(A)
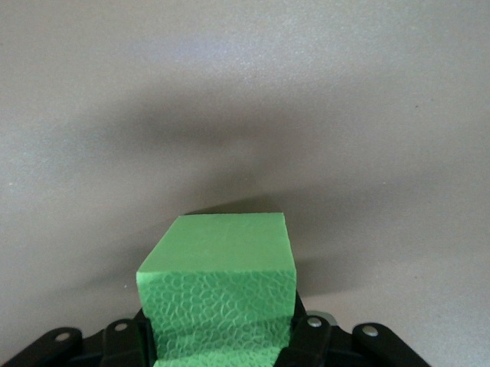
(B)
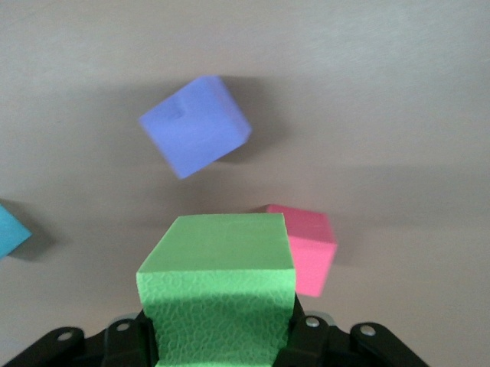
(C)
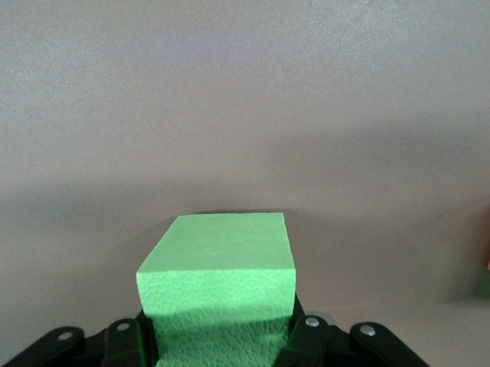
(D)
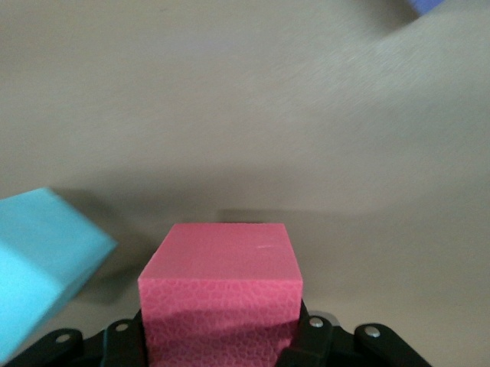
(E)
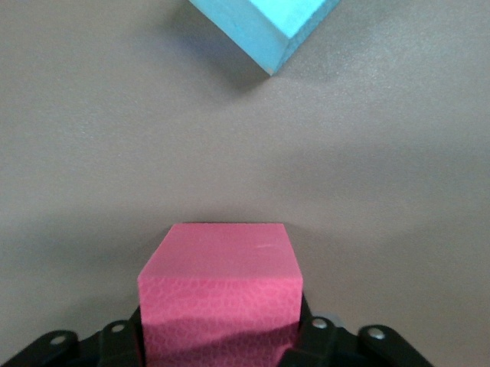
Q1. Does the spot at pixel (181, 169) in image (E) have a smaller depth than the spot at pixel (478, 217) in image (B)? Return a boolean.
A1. true

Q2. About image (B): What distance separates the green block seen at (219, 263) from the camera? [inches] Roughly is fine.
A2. 5 in

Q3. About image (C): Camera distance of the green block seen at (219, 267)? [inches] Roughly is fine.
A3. 4 in

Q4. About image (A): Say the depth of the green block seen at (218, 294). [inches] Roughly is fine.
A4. 4 in

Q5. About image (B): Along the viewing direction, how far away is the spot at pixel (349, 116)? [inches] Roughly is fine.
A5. 11 in

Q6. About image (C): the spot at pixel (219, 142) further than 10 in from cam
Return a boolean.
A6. false

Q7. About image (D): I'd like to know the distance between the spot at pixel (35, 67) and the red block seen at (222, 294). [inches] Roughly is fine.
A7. 7 in

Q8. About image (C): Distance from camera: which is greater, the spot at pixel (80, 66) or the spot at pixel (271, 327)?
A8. the spot at pixel (80, 66)

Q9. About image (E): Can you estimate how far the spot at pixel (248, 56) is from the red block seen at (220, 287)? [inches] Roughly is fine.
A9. 5 in

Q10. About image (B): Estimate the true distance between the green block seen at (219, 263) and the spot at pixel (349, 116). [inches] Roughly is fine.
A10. 8 in

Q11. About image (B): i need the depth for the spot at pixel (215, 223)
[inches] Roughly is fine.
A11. 6 in

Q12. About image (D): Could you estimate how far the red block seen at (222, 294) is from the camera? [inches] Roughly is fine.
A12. 4 in

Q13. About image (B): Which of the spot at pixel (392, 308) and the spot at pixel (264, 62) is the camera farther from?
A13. the spot at pixel (392, 308)

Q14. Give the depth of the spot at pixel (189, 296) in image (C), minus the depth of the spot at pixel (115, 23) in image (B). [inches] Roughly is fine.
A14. -6 in

